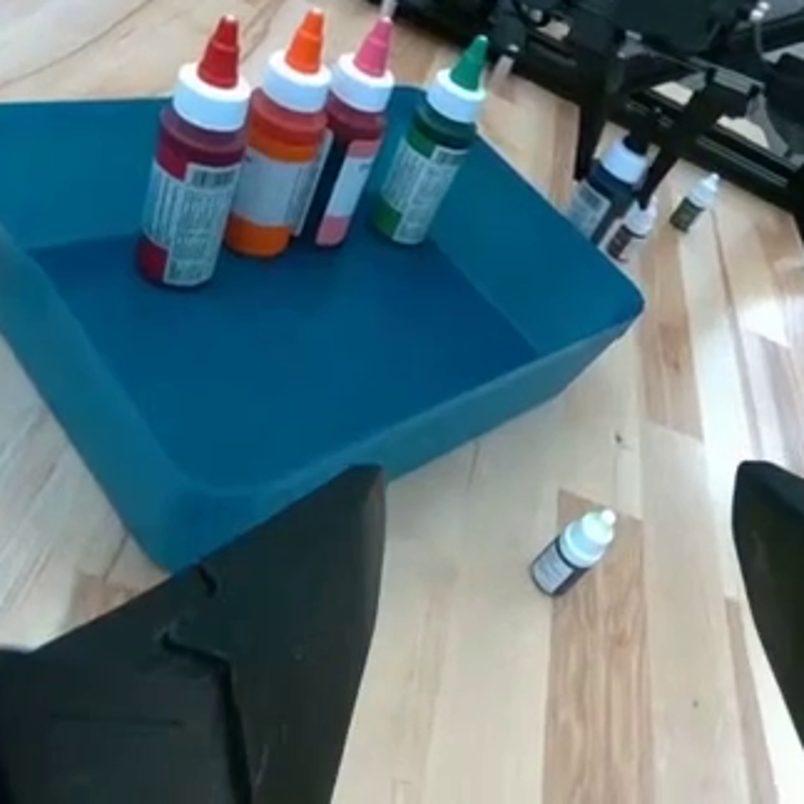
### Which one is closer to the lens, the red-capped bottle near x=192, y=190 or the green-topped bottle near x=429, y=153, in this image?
red-capped bottle

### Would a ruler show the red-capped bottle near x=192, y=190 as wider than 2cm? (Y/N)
Y.

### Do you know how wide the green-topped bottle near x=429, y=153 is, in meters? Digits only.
0.03

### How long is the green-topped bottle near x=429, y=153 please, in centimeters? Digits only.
12

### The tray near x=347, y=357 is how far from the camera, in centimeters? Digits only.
38

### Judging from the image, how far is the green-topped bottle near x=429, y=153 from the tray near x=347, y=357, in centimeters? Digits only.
12

